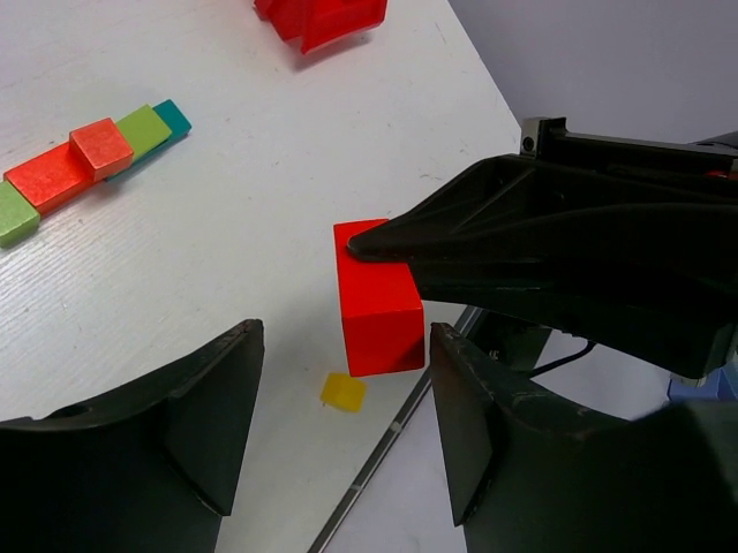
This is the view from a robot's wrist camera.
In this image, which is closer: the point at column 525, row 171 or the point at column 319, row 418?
The point at column 525, row 171
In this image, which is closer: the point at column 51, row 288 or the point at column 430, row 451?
The point at column 51, row 288
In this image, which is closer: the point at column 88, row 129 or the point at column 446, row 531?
The point at column 88, row 129
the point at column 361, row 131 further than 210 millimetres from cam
Yep
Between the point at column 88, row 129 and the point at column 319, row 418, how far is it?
Roughly 266 millimetres
